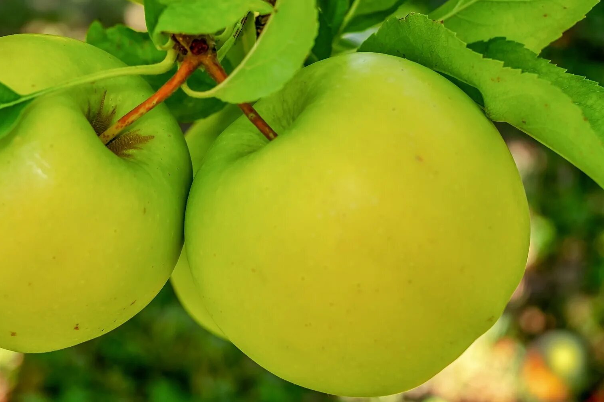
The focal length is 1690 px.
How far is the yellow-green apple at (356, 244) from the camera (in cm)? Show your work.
Edge pixels: (184, 223), (529, 223)
Real span ~ 7.2 cm
Apparent span = 529 - 184 = 345 px
Depth = focal length * real span / apparent span = 1690 * 7.2 / 345 = 35.3 cm
